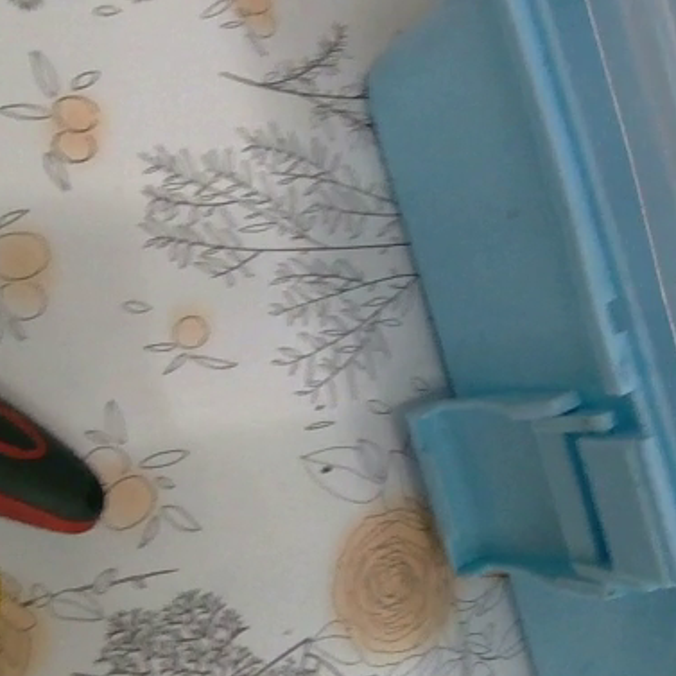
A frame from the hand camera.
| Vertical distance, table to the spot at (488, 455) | 1.0 in. |
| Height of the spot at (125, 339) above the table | 0.0 in. |
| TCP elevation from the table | 3.3 in. |
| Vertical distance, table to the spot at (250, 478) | 0.0 in. |
